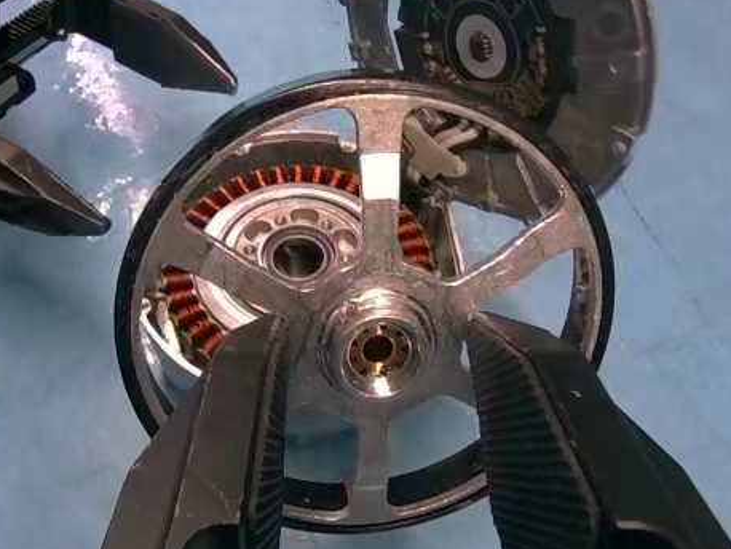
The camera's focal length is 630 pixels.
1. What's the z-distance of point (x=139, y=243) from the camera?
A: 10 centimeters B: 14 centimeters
A: 10 centimeters
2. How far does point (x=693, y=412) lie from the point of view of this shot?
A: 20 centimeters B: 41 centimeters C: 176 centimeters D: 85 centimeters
A: 20 centimeters
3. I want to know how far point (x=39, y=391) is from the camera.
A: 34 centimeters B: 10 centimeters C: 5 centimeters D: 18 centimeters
D: 18 centimeters
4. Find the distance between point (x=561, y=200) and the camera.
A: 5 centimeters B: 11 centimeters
B: 11 centimeters
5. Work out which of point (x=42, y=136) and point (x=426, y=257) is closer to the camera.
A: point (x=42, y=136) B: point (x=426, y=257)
B: point (x=426, y=257)
